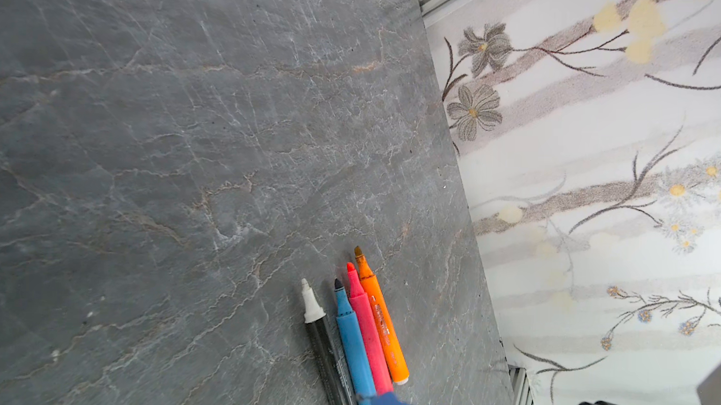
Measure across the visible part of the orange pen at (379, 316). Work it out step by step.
True size ≈ 11.7 cm
Edge pixels: (356, 247), (403, 384)
Size in the image = √((403 - 356)² + (384 - 247)²) = 145 px
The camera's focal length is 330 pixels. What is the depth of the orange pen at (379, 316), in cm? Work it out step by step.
Distance = focal length × true size / size in the image = 330 × 11.7 / 145 = 26.6 cm
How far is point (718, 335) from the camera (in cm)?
54.1
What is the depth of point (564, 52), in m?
0.552
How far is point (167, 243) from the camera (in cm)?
15.7
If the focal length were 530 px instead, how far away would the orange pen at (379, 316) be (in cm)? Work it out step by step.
Distance = focal length × true size / size in the image = 530 × 11.7 / 145 = 42.8 cm
